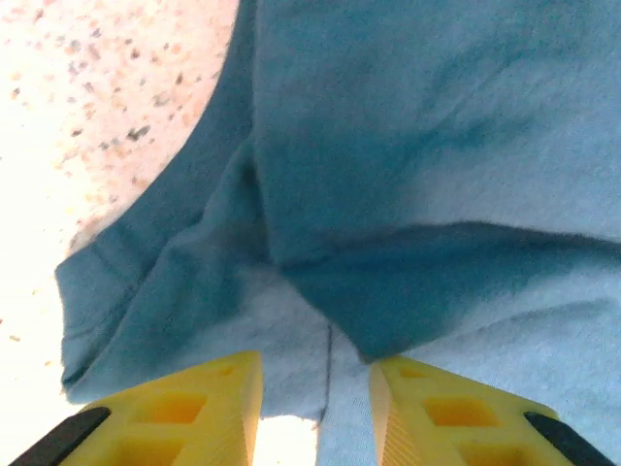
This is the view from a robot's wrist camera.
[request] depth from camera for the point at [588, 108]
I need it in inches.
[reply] 3.6
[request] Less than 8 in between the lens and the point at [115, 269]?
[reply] yes
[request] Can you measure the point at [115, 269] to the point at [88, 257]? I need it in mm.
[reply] 8
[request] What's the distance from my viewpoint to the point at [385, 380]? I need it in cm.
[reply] 7.5
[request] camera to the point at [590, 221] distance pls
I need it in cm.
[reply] 10.0
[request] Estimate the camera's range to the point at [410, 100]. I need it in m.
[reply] 0.092
